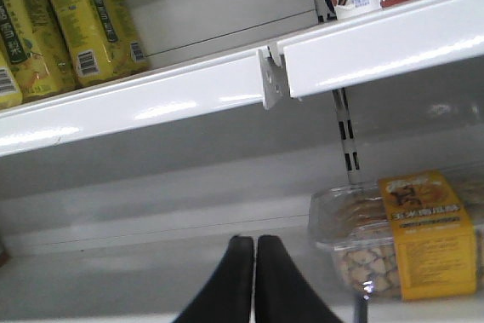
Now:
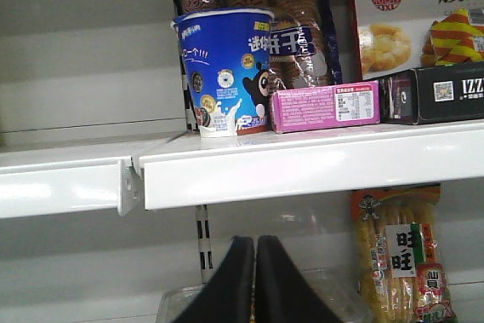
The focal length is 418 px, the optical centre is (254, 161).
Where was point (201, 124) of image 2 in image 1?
[337, 4]
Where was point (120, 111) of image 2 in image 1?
[248, 15]
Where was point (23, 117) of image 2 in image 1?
[162, 38]
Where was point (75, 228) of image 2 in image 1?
[223, 139]
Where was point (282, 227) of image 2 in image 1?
[436, 120]
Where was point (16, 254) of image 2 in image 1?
[178, 166]
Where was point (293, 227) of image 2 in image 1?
[449, 119]
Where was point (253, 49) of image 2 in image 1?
out of view
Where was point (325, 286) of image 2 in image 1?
out of view
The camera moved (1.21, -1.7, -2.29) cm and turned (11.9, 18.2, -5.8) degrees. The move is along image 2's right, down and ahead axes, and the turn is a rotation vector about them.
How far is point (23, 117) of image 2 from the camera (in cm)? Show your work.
Match in image 1: (162, 38)
Lens distortion: small
Corrected for the turn = (162, 38) rotated by (-11.9, -18.2, 5.8) degrees = (25, 103)
Shift in y = 103 - 117 = -14 px
Pixels from centre = 103 - 161 = -58 px
Depth = (focal length × move down - pixels from centre × move ahead) / shift = (418 × (-1.7) - (-58) × (-2.29)) / (-14) = (-710.6 - 132.82) / (-14) = -843.42 / (-14) = 60.2 cm
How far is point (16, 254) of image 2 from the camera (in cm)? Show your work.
Match in image 1: (178, 166)
Lens distortion: small
Corrected for the turn = (178, 166) rotated by (-11.9, -18.2, 5.8) degrees = (18, 245)
Shift in y = 245 - 254 = -9 px, too small to triangulate
Estimated depth ≈ 64.0 cm
